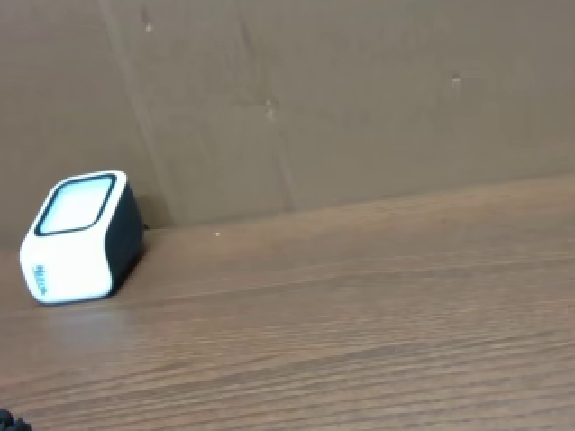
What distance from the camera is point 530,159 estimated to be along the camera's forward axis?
1.906 ft

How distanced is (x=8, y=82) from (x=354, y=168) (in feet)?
1.299

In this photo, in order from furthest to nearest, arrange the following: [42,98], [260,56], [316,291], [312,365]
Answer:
1. [42,98]
2. [260,56]
3. [316,291]
4. [312,365]

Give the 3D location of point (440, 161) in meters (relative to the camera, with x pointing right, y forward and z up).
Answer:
(0.161, 0.602, 0.056)

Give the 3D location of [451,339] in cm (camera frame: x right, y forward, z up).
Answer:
(11.2, 39.0, -8.5)

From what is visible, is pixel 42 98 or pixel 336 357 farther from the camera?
pixel 42 98

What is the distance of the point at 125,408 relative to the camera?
1.356ft

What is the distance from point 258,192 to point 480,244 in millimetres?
266

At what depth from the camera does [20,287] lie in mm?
648

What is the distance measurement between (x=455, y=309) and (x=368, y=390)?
0.326ft

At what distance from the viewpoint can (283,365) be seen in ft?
1.351

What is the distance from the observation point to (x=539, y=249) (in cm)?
46.2

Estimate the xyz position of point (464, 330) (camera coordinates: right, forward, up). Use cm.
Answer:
(12.3, 39.6, -8.0)

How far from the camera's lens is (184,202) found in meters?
0.691

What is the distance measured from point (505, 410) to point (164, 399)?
0.750 ft

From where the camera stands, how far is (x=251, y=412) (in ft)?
1.239

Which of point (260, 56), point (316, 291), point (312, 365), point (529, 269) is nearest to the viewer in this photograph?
point (312, 365)

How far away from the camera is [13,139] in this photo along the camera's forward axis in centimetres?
70.6

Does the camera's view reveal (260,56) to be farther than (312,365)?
Yes

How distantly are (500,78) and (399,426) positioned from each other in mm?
367

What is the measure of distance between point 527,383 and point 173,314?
300 mm

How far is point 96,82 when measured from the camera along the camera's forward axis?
0.650 m

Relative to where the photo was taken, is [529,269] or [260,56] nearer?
[529,269]
